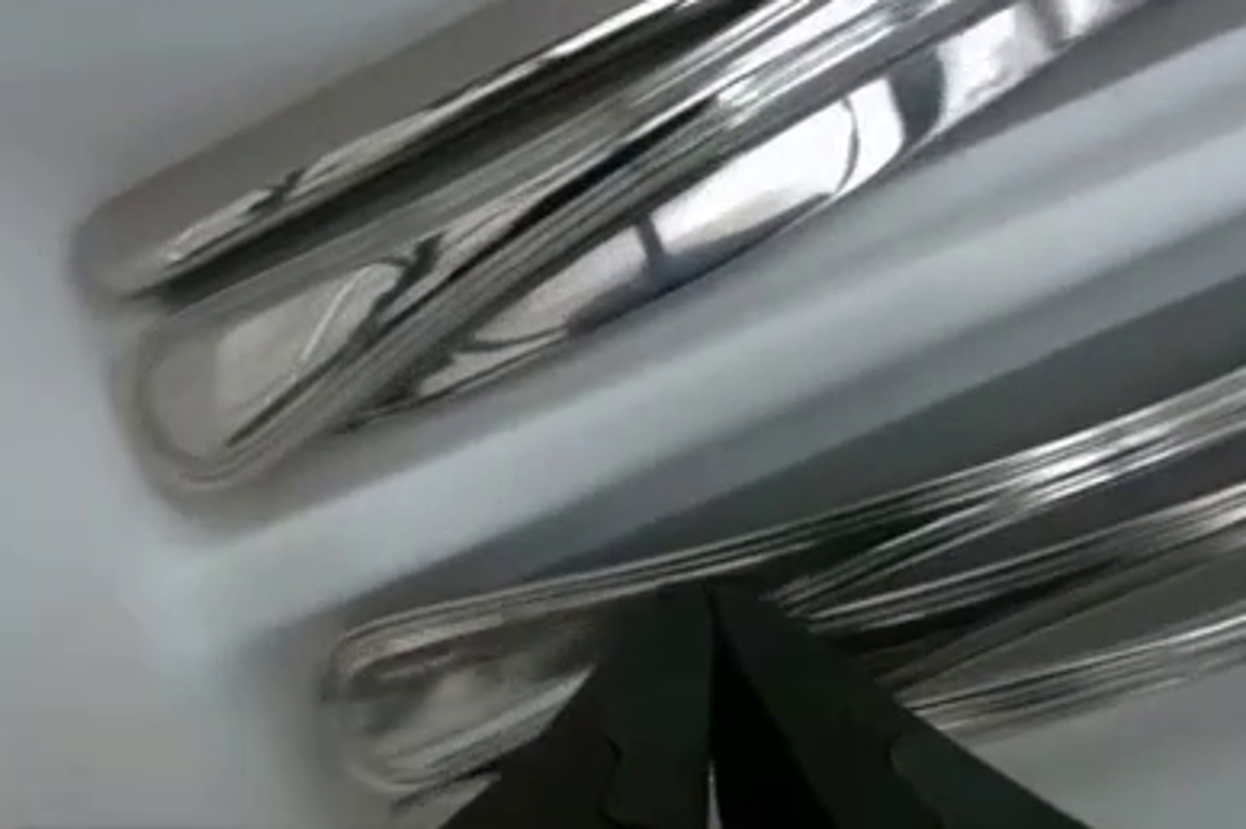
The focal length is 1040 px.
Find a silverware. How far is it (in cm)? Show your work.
Pixel: (399, 310)
Edge pixels: (722, 36), (819, 210)
Span in pixels = √((819 − 722)² + (210 − 36)²) = 199 px
Actual span ≈ 2.1 cm
Depth = focal length × actual span ÷ span in pixels = 1040 × 2.1 ÷ 199 = 11.0 cm
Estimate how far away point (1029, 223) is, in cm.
10.9
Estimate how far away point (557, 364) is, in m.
0.114
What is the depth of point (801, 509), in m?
0.114
